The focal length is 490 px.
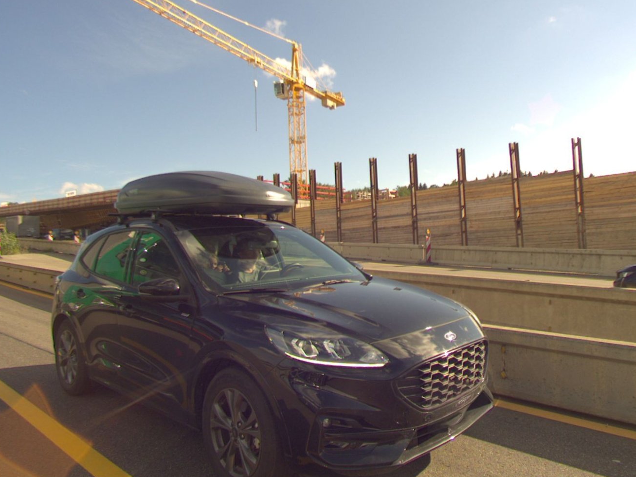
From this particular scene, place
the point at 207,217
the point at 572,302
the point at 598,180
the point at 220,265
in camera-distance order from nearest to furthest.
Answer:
1. the point at 207,217
2. the point at 220,265
3. the point at 572,302
4. the point at 598,180

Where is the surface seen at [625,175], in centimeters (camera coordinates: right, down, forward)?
(1385, -273, 2093)

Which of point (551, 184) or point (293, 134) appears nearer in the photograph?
point (551, 184)

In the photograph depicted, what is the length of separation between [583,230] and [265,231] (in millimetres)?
21556

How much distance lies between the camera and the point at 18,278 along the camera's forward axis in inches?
595

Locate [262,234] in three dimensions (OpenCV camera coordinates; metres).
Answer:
(-0.55, -0.04, 4.90)

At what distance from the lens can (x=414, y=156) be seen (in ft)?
94.9

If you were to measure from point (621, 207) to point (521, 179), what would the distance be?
4.85 metres

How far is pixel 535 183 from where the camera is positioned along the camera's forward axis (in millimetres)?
23712

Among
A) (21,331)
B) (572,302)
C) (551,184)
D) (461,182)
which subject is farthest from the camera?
(461,182)

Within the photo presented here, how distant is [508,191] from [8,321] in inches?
877

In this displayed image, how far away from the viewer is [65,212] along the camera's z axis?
67915 millimetres

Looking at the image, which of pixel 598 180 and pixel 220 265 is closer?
pixel 220 265

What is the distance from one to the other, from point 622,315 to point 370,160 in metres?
26.4

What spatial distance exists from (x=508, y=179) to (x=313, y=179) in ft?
47.6

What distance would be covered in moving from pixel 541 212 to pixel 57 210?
64.4 metres

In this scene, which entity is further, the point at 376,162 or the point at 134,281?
the point at 376,162

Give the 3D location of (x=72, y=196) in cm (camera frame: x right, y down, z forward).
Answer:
(-3145, -526, 6491)

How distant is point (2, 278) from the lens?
53.9ft

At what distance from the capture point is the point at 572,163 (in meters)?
22.5

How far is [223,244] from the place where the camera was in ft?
14.5

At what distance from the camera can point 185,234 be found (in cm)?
443

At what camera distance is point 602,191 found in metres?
21.6
